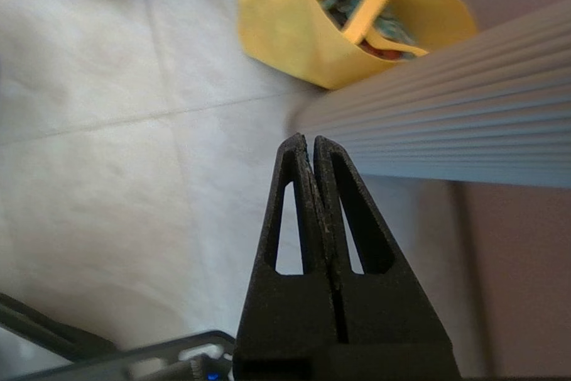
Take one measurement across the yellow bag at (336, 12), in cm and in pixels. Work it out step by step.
Real size ≈ 38.0 cm
Edge pixels: (239, 12), (468, 12)
Apparent size = 468 − 239 = 229 px
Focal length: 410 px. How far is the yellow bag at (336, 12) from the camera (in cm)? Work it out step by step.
Distance from the camera = focal length × real size ÷ apparent size = 410 × 38.0 ÷ 229 = 68.0 cm
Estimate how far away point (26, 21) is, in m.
0.682
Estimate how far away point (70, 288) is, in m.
0.711
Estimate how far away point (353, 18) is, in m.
0.532
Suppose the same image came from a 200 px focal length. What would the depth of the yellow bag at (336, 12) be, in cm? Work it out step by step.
Distance from the camera = focal length × real size ÷ apparent size = 200 × 38.0 ÷ 229 = 33.2 cm
